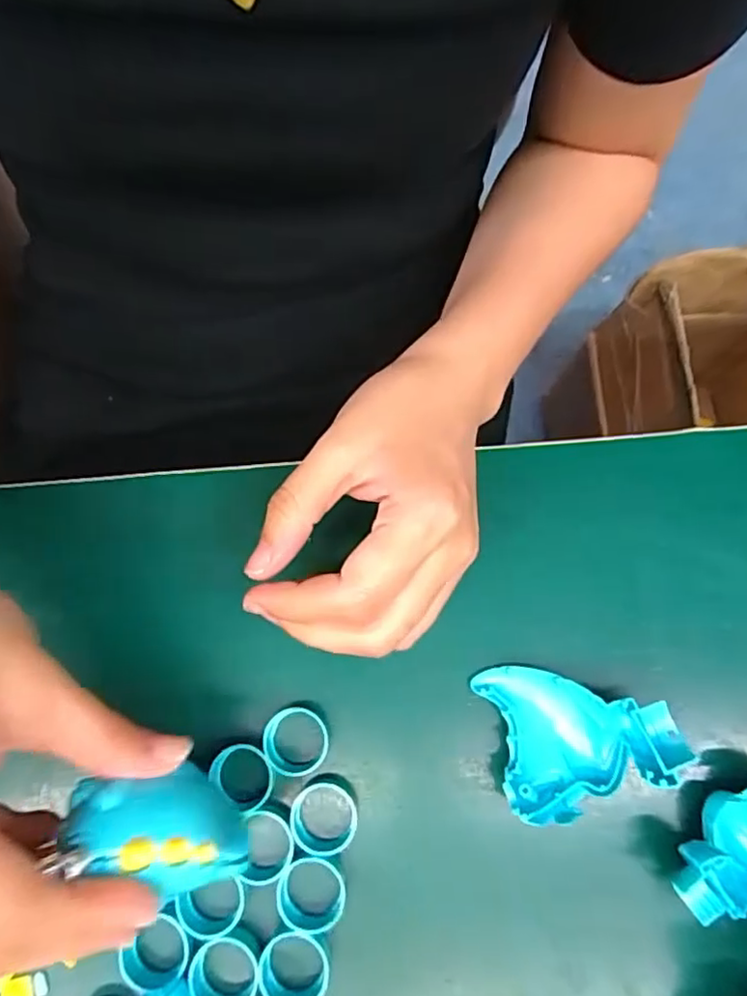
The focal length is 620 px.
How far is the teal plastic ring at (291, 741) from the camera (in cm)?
25.3
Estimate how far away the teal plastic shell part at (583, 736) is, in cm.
23.8
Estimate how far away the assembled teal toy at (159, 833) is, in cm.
18.9
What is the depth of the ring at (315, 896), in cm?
23.6
